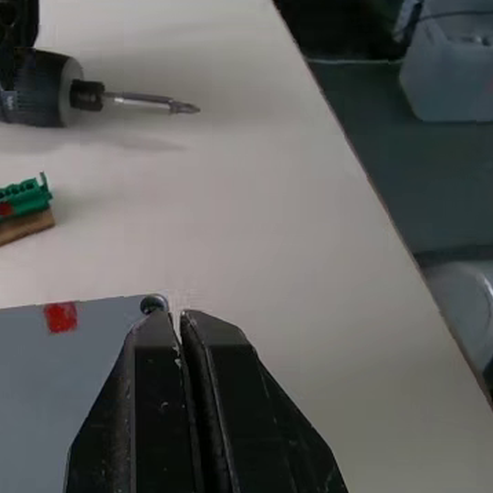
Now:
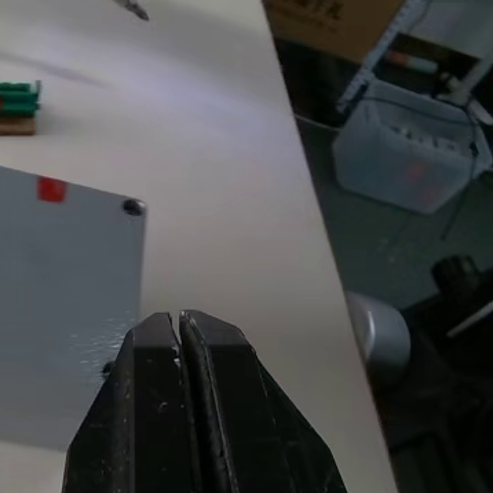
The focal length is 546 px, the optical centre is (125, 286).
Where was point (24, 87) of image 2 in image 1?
[30, 183]
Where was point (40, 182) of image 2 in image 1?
[48, 312]
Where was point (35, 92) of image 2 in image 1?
[42, 185]
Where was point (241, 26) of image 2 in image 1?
[249, 23]
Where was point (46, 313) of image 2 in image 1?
hidden
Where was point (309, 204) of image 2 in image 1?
[374, 207]
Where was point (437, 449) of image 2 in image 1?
out of view
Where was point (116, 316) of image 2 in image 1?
hidden
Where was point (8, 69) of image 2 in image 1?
[16, 162]
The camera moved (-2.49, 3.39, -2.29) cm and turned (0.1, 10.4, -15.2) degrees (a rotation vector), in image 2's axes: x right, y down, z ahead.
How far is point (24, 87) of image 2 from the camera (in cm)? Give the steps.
In image 1: (30, 183)
Lens distortion: small
Corrected for the turn = (30, 183) rotated by (-0.1, -10.4, 15.2) degrees = (-43, 144)
Disparity in x = -43 - 24 = -67 px
Pixels from centre = -43 - 125 = -168 px
Depth = (focal length * move right - pixels from centre * move ahead) / disparity = (546 * (-2.49) - (-168) * (-2.29)) / (-67) = (-1359.54 - 384.72) / (-67) = -1744.26 / (-67) = 26.0 cm
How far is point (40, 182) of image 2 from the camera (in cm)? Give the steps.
In image 1: (48, 312)
Lens distortion: small
Corrected for the turn = (48, 312) rotated by (-0.1, -10.4, 15.2) degrees = (-60, 279)
Disparity in x = -60 - 40 = -100 px
Pixels from centre = -60 - 125 = -185 px
Depth = (focal length * move right - pixels from centre * move ahead) / disparity = (546 * (-2.49) - (-185) * (-2.29)) / (-100) = (-1359.54 - 423.65) / (-100) = -1783.19 / (-100) = 17.8 cm
